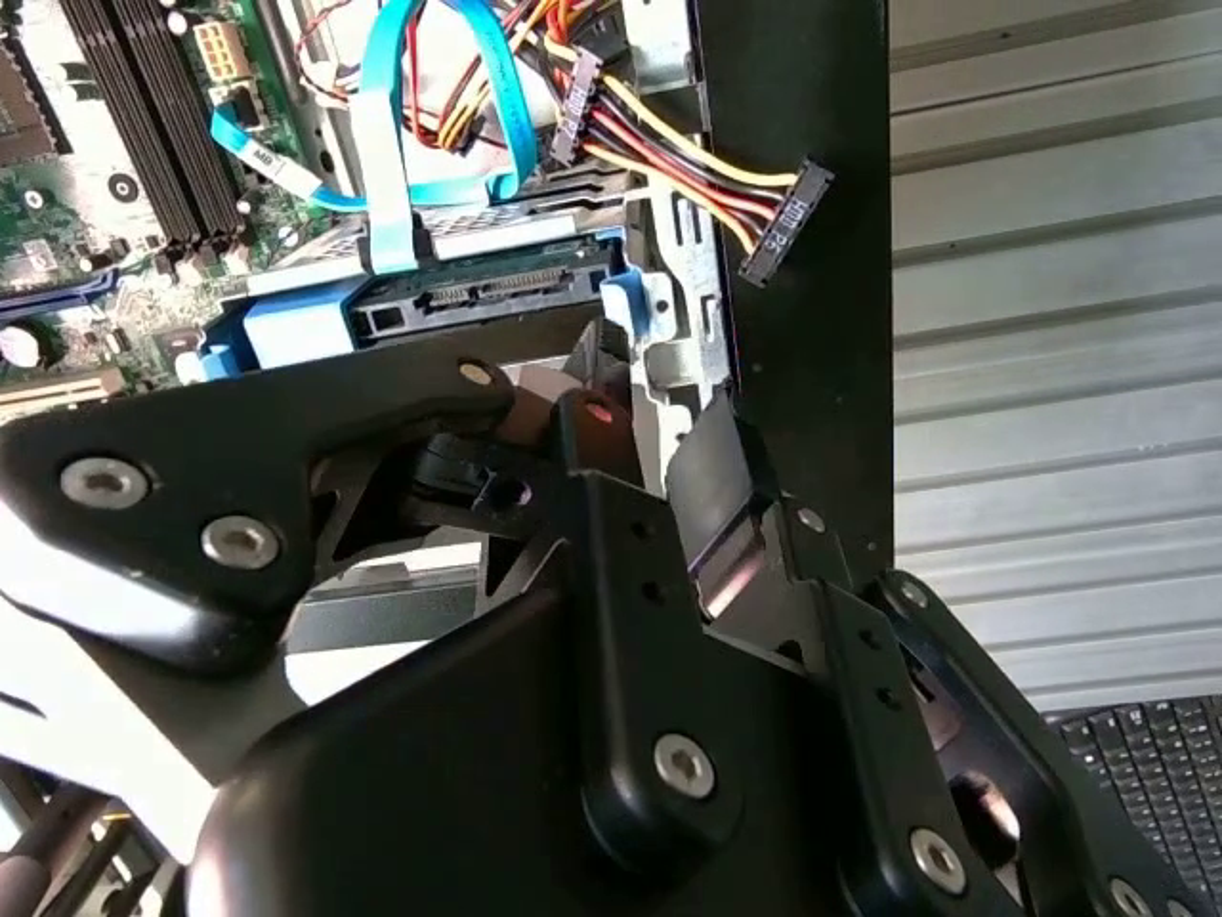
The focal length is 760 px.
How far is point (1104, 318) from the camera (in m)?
0.343
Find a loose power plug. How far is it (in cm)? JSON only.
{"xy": [783, 222], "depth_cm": 14.2}
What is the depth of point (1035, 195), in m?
0.318
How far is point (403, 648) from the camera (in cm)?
21.9
